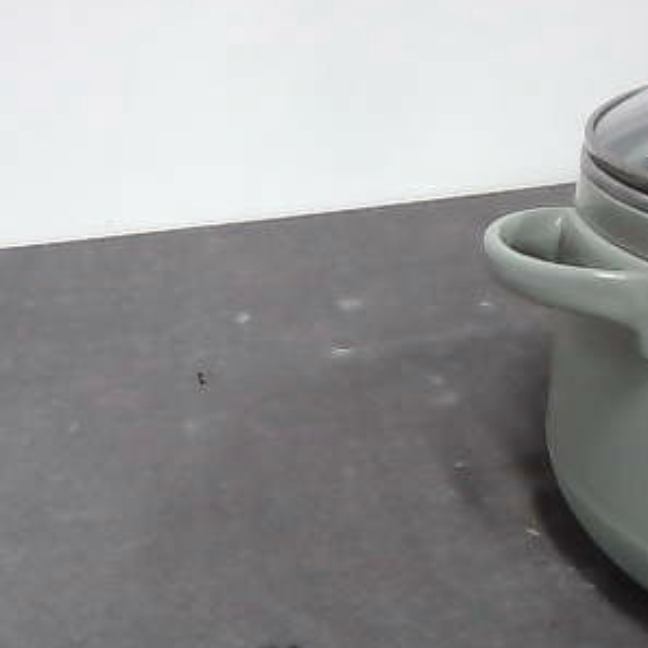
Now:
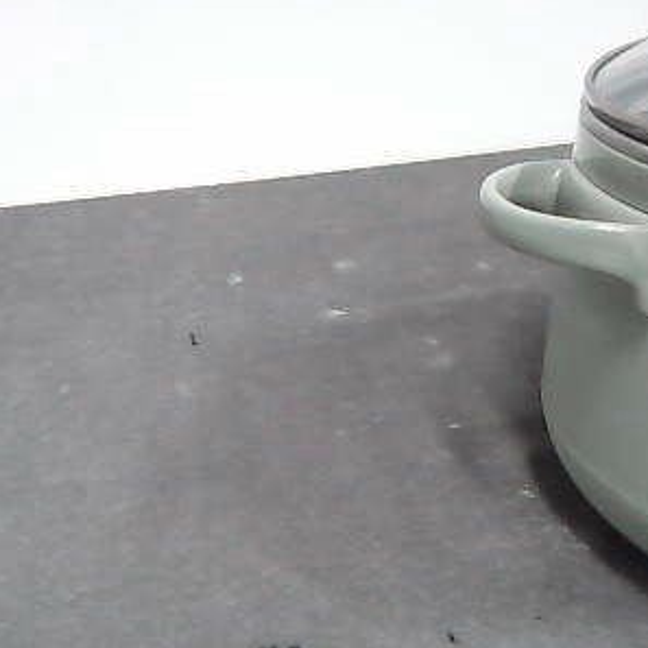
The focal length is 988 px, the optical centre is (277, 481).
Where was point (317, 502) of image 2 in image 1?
[324, 541]
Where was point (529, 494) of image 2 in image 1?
[534, 532]
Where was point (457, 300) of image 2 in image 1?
[461, 338]
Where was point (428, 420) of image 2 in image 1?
[434, 458]
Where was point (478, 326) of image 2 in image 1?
[483, 364]
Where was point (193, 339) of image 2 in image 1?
[200, 378]
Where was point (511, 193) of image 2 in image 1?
[514, 240]
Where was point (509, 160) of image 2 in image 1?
[512, 203]
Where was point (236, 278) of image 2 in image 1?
[244, 316]
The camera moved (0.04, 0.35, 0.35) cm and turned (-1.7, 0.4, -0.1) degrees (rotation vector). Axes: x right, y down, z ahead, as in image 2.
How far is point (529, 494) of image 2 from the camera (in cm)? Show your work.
In image 1: (534, 532)
Lens distortion: small
With the camera's turn undone = (534, 532) rotated by (1.7, -0.4, 0.1) degrees = (526, 503)
Disparity in y = 503 - 494 = 9 px, too small to triangulate
Depth ≈ 37.1 cm
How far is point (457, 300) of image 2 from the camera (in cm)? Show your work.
In image 1: (461, 338)
Lens distortion: small
With the camera's turn undone = (461, 338) rotated by (1.7, -0.4, 0.1) degrees = (455, 308)
Disparity in y = 308 - 300 = 8 px, too small to triangulate
Depth ≈ 52.6 cm
